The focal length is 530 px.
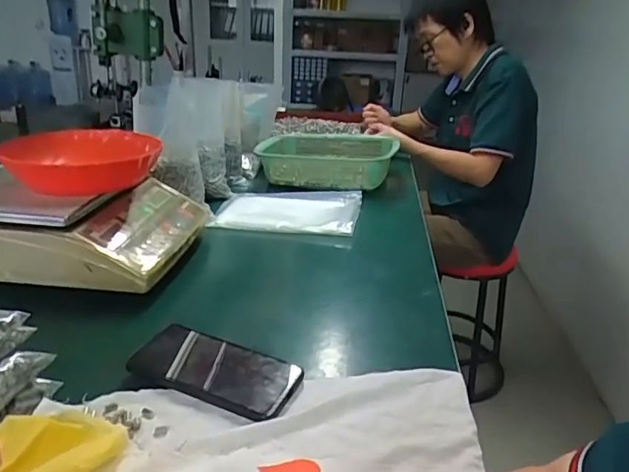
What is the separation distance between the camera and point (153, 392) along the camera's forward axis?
489 millimetres

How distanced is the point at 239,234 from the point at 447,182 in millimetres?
671

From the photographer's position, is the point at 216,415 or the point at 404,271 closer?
the point at 216,415

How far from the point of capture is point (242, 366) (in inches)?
20.25

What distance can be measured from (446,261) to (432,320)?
0.821 meters

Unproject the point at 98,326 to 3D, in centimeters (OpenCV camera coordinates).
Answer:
(-26.6, 11.1, 64.7)

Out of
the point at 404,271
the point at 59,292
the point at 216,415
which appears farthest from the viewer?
the point at 404,271

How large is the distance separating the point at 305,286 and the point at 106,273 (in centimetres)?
24.6

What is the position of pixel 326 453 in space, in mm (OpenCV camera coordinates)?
(10, 176, 425)

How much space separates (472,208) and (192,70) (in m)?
1.050

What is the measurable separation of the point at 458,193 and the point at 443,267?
21.0cm

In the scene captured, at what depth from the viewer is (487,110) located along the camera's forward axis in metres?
1.253

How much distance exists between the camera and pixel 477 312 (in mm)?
1742

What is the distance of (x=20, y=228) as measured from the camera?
619mm

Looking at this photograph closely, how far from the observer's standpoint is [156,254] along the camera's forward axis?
67.9cm

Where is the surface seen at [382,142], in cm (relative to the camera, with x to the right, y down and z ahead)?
(15.0, -20.5, 115.8)

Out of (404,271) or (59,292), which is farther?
(404,271)

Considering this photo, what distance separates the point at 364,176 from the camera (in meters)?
1.048

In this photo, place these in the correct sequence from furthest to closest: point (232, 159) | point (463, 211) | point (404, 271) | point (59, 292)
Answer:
point (463, 211) > point (232, 159) > point (404, 271) > point (59, 292)

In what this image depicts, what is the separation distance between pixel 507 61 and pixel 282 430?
1.147m

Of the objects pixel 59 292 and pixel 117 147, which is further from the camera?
pixel 117 147

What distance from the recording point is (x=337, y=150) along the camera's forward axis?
1212 mm

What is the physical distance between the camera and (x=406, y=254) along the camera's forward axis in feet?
2.708
